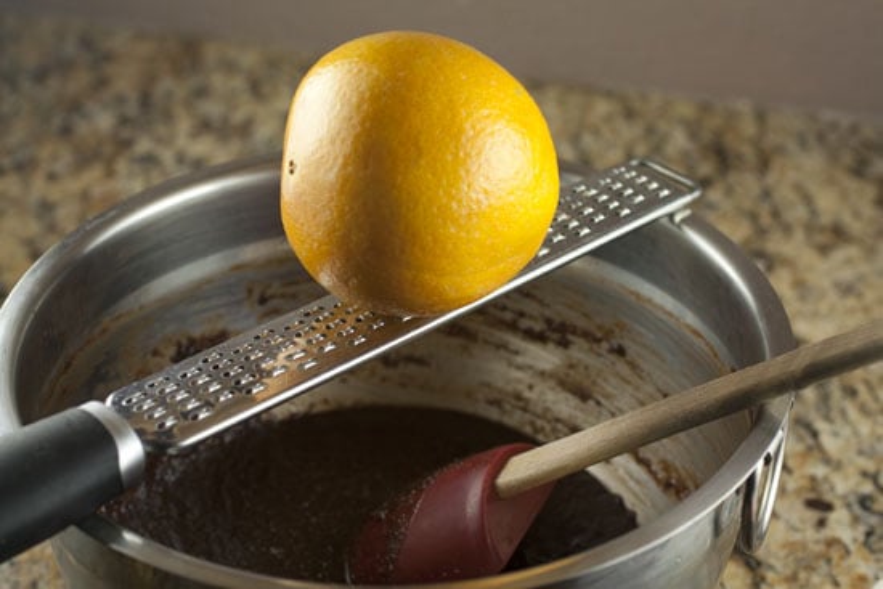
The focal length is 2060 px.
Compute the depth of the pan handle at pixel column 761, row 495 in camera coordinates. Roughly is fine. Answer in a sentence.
Relative to the camera, the pan handle at pixel column 761, row 495 sits at a depth of 58 cm.
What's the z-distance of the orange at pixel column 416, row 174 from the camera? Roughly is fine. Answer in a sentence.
Relative to the camera, the orange at pixel column 416, row 174 sits at a depth of 57 cm.
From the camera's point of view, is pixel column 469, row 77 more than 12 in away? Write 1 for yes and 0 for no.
1
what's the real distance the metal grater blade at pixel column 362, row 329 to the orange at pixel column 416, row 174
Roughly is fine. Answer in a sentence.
From the metal grater blade at pixel column 362, row 329 to the orange at pixel column 416, row 174 it is 7 cm.
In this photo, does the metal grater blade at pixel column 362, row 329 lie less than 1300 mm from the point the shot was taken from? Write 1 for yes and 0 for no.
1
